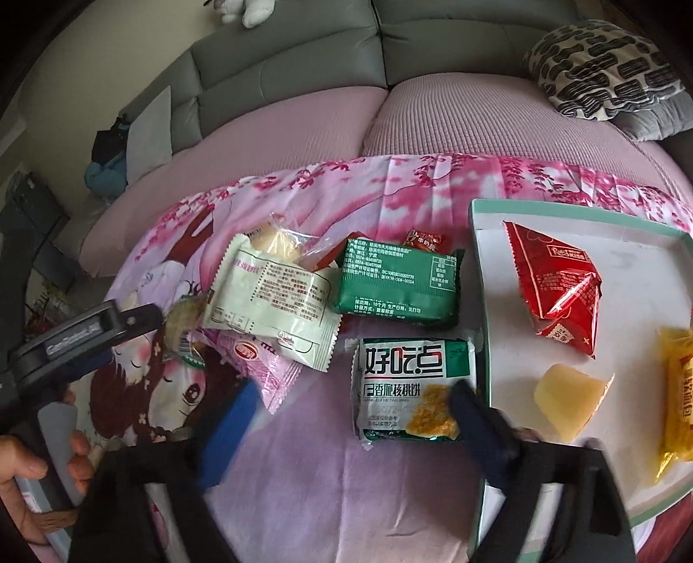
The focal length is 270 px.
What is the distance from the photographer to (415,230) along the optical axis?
0.632 ft

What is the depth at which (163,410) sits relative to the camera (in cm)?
18.7

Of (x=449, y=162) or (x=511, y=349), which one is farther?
(x=449, y=162)

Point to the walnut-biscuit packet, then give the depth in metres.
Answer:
(413,386), 0.124 metres

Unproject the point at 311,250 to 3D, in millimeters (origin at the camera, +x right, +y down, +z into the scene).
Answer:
(-32, -43, 207)

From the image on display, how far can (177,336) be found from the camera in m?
0.201

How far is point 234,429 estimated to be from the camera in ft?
0.268

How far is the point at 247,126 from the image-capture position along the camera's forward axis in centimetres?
59.9

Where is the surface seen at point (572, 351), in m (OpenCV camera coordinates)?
(0.141, 0.029, 0.125)

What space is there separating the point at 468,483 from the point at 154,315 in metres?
0.226

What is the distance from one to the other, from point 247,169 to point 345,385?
42.9cm

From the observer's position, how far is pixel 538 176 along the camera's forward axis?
20.7cm

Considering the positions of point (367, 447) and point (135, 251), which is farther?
point (135, 251)

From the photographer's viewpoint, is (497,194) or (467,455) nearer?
(467,455)

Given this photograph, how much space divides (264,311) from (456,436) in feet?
0.401

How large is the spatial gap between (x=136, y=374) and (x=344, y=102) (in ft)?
2.266

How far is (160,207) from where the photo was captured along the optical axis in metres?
0.509

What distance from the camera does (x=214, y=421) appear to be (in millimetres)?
74
